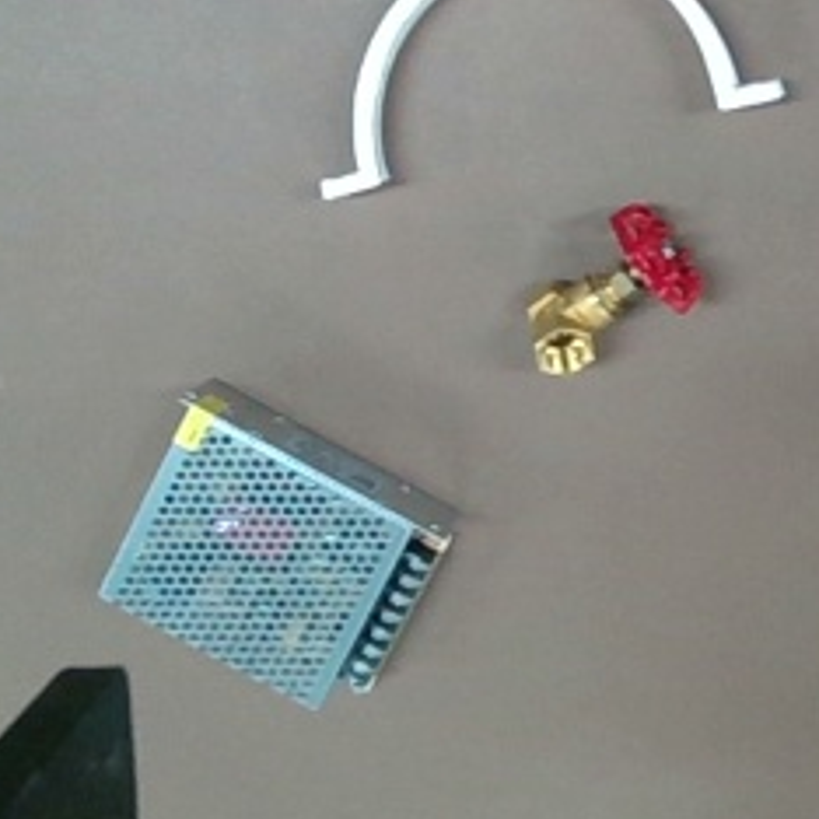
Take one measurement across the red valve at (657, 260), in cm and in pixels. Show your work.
Actual span ≈ 4.7 cm
Edge pixels: (622, 212), (690, 306)
Apparent span = sqrt((690 - 622)^2 + (306 - 212)^2) = 116 px
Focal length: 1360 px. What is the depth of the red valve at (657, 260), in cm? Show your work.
Depth = focal length * actual span / apparent span = 1360 * 4.7 / 116 = 55.1 cm
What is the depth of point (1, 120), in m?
0.61
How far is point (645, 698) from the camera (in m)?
0.62
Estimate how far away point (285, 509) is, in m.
0.58
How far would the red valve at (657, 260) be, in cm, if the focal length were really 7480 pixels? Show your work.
Depth = focal length * actual span / apparent span = 7480 * 4.7 / 116 = 303.1 cm
